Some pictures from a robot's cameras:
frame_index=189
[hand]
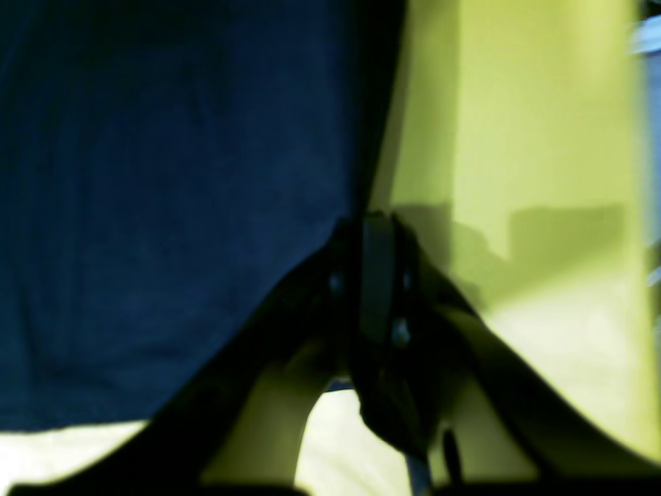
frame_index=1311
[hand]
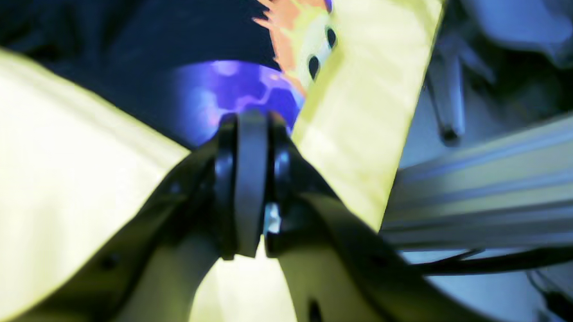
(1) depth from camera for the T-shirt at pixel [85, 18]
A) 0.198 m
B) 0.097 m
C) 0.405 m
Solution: A
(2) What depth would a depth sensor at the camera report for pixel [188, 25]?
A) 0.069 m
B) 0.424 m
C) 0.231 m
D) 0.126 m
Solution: C
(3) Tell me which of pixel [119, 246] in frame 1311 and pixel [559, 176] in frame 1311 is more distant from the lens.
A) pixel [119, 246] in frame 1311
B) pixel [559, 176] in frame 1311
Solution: B
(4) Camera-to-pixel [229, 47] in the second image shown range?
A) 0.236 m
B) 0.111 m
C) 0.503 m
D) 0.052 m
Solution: A
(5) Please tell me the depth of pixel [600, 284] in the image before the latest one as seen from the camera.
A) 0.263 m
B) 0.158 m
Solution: B
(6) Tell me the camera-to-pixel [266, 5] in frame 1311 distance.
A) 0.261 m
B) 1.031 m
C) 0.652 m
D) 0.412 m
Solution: A
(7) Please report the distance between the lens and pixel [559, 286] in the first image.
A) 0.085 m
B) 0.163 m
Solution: B
